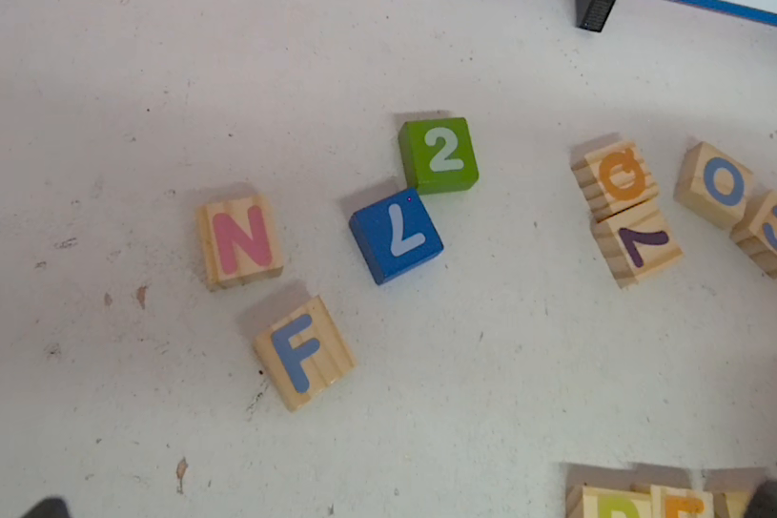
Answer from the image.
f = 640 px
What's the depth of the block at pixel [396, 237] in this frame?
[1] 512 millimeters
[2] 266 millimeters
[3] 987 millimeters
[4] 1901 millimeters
[2]
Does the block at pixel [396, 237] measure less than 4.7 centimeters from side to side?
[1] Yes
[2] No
[1]
